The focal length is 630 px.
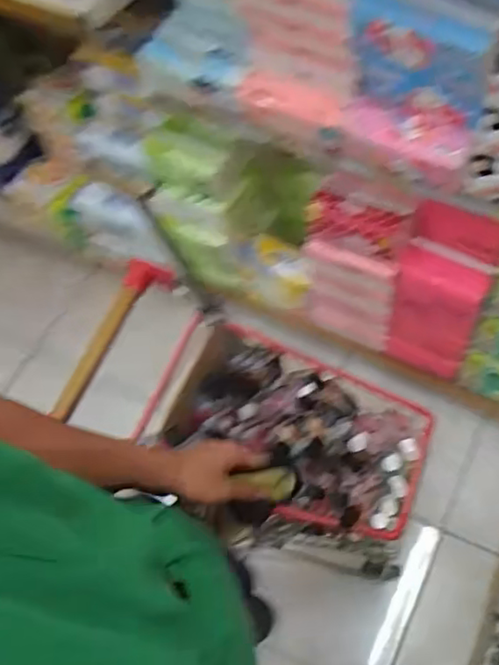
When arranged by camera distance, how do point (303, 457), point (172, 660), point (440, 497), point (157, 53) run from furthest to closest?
point (440, 497), point (157, 53), point (303, 457), point (172, 660)

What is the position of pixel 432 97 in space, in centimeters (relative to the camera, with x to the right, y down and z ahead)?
(28.0, -35.0, 93.1)

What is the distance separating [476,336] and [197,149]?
2.226ft

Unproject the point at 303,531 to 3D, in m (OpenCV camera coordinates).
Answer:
(0.096, 0.336, 1.028)

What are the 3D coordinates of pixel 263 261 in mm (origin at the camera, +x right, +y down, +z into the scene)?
(44, -162, 1501)

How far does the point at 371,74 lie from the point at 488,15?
0.181 metres

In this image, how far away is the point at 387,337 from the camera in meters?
1.445

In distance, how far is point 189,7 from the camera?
1143mm

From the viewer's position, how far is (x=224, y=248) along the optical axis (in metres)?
1.519

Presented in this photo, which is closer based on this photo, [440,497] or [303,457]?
[303,457]

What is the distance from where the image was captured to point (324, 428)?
0.926 metres

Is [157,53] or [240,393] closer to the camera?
[240,393]

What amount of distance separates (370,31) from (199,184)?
0.522 metres

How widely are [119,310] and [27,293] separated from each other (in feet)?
3.188

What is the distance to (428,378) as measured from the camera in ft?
4.953

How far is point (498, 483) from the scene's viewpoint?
4.640 ft

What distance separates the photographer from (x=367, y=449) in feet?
3.196

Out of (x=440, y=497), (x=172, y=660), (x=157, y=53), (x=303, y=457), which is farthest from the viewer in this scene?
(x=440, y=497)

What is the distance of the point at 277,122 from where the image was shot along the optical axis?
1.082 m

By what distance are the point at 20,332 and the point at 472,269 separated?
1296mm

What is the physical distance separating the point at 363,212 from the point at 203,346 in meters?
0.396

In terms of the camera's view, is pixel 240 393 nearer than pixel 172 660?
No

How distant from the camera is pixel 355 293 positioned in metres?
1.356
